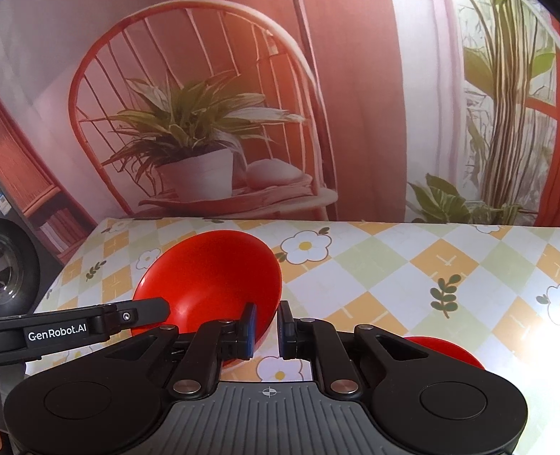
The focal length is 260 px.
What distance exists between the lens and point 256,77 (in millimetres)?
305

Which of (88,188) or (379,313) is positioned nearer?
(379,313)

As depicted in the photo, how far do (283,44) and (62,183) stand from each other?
521 millimetres

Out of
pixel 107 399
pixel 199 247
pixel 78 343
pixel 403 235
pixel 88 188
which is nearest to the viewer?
pixel 107 399

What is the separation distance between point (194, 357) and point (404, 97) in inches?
14.27

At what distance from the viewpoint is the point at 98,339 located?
10.8cm

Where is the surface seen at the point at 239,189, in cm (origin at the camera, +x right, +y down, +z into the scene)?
(-6.6, -6.3, 43.5)

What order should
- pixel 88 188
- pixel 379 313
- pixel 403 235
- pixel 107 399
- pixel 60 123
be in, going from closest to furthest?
pixel 107 399
pixel 379 313
pixel 403 235
pixel 60 123
pixel 88 188

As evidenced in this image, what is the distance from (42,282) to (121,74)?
1.281 metres

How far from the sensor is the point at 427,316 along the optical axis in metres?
0.198

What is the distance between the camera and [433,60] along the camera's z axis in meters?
0.248

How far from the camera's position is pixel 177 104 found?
13.23 inches

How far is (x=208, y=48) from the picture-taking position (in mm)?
274

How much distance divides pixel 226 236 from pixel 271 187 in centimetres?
25.7

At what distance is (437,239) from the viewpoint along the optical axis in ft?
0.853

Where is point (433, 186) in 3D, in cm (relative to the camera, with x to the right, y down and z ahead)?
(24.1, -6.8, 36.9)

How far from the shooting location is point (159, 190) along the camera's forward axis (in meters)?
0.470

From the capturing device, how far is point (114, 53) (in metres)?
0.259

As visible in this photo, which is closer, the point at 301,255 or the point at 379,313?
the point at 379,313

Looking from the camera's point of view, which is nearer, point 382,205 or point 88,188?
point 382,205

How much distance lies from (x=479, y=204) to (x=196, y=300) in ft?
1.463

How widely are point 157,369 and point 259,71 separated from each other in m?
0.336

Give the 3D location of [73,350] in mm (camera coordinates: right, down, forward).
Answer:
(-272, 158, 247)
